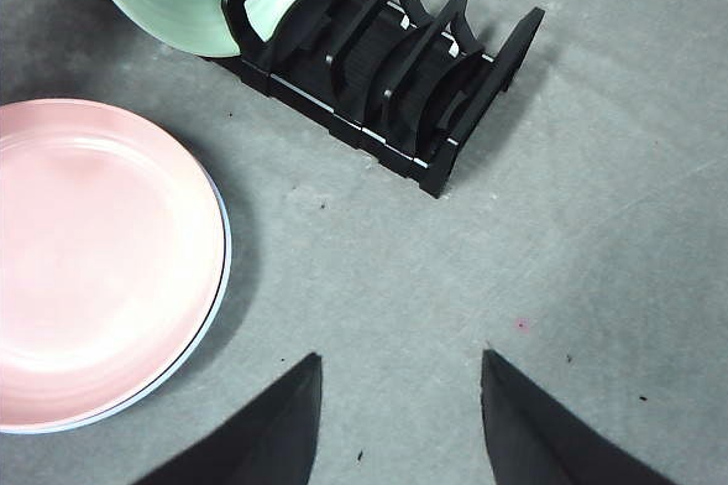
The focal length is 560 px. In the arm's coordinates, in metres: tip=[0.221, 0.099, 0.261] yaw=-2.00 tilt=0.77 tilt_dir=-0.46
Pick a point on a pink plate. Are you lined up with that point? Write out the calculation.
Pink plate: pixel (95, 264)
Where the gripper would land if it went straight down: (385, 438)
Error right in the image ≈ -0.189 m
Error up in the image ≈ 0.103 m
Image right, in the arm's axes = (cos(yaw), sin(yaw)) = (cos(-2.00), sin(-2.00)) = (-0.416, -0.909)
Image up, in the arm's axes = (-sin(yaw), cos(yaw)) = (0.909, -0.416)
Move = error right * image right + error up * image up = -0.189 * (-0.416, -0.909) + 0.103 * (0.909, -0.416) = (0.172, 0.129) m
Goal = tip + move = (0.221, 0.099) + (0.172, 0.129) = (0.393, 0.228) m
Distance to move = sqrt(0.172^2 + 0.129^2) = 0.215 m
Lined up (within 0.02 m)? 0.215 >= 0.02, so no
